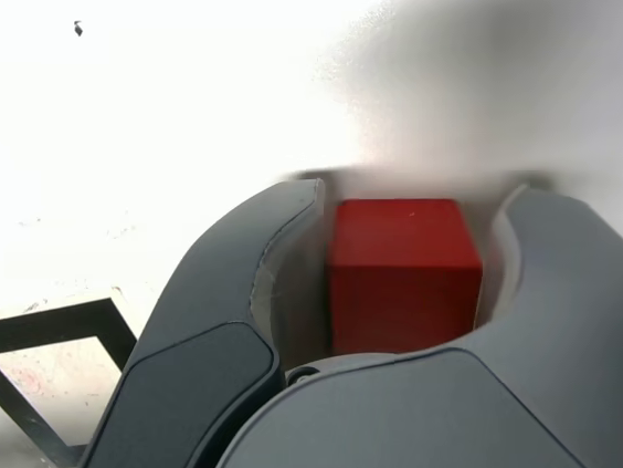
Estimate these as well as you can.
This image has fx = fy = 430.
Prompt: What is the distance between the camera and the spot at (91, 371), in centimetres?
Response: 20.7

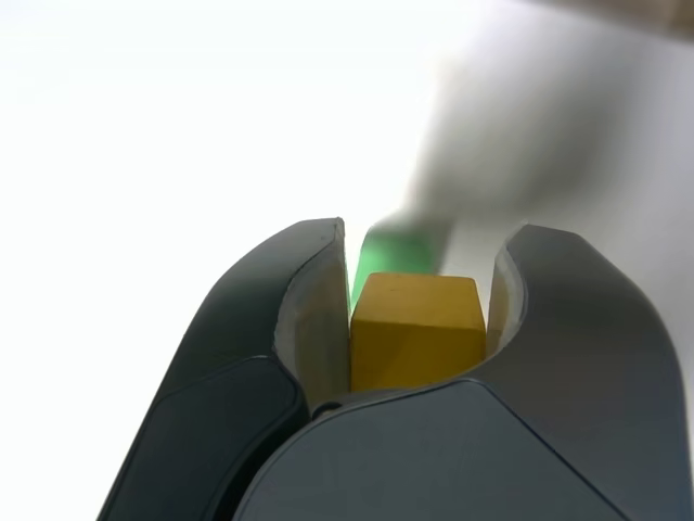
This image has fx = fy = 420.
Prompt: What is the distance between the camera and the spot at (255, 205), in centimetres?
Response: 27.4

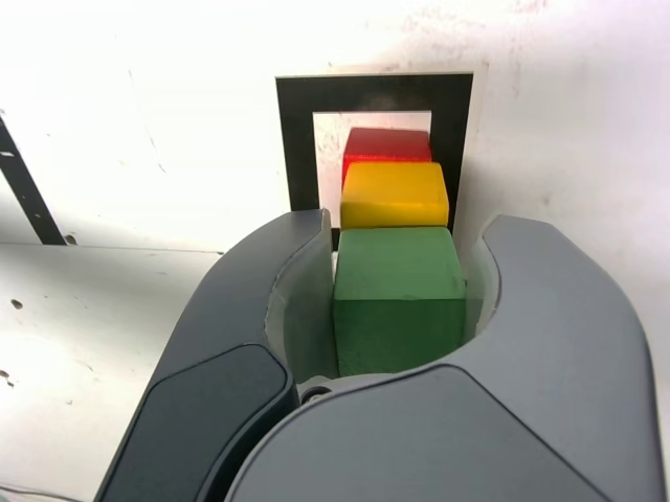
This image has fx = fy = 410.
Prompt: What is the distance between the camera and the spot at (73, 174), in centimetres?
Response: 25.6

